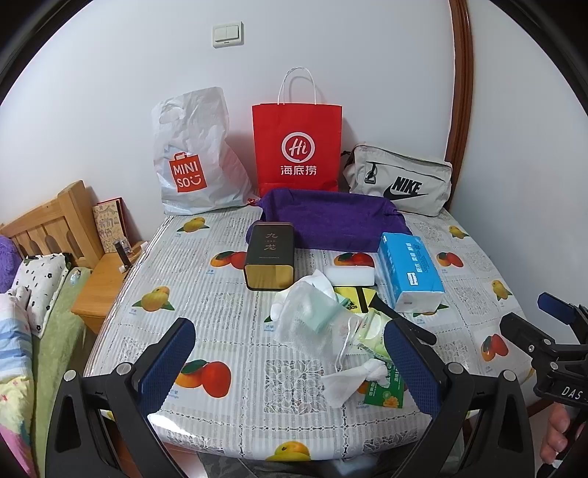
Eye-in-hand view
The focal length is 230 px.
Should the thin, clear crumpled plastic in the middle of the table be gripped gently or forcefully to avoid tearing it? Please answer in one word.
Gently
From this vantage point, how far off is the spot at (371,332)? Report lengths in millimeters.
277 millimeters
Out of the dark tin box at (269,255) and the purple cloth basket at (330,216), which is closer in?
The dark tin box
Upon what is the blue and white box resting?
On the fruit-patterned tablecloth
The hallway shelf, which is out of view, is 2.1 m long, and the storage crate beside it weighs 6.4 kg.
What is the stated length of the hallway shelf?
2.1 m
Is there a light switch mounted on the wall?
Yes, a light switch is mounted on the wall.
